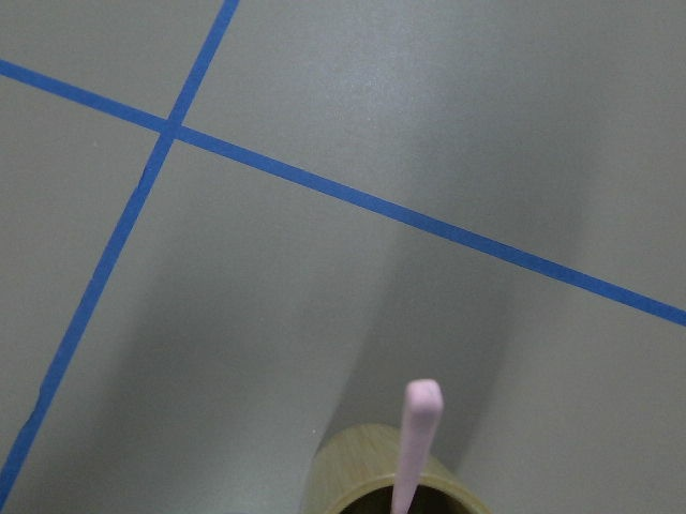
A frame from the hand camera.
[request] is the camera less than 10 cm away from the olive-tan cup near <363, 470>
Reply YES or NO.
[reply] NO
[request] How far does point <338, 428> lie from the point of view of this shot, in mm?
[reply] 303 mm
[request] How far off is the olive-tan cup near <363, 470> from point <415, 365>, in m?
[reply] 0.125 m
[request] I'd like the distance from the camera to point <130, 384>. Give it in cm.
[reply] 30.2 cm
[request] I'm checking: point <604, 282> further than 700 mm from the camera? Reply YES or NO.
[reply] NO
